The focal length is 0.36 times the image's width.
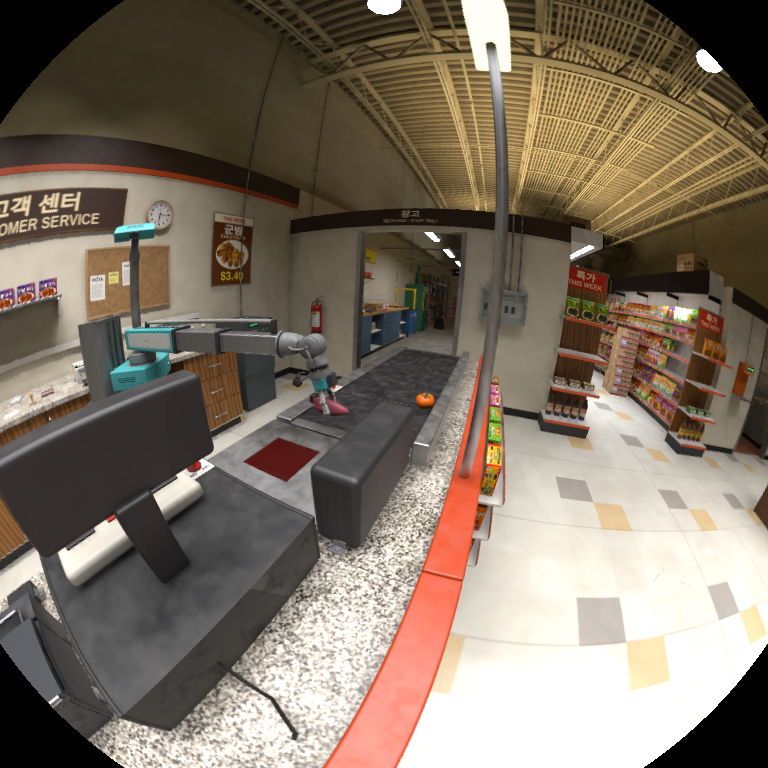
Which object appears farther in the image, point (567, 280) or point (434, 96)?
point (434, 96)

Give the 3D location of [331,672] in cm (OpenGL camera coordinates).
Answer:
(-7.6, -42.0, -24.5)

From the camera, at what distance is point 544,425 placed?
2.761 metres

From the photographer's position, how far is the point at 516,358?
2.962 meters

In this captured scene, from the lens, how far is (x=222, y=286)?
2.697 metres

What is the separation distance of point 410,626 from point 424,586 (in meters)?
0.078

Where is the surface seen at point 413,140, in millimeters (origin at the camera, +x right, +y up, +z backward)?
(776, 6404, -5356)

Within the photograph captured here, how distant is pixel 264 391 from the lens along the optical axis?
304.7cm

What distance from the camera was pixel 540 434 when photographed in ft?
8.942

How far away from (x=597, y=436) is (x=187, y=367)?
4.314m

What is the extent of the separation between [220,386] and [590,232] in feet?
13.841

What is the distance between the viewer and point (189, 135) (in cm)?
152.7

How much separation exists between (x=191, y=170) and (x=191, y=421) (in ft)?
10.381

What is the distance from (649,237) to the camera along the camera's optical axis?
6.792 meters

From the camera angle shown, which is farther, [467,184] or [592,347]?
[467,184]

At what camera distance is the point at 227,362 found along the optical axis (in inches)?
89.73

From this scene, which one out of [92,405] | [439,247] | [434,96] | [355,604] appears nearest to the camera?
[92,405]

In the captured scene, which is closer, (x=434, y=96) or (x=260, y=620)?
(x=260, y=620)

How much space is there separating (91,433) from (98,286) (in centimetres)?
252.6

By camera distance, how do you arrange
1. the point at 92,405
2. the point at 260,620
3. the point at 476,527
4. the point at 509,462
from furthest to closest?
1. the point at 509,462
2. the point at 476,527
3. the point at 260,620
4. the point at 92,405

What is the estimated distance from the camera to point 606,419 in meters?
3.108

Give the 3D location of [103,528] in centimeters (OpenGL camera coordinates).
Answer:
(-44.7, -23.0, -23.7)

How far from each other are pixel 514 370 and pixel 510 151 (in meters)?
6.601
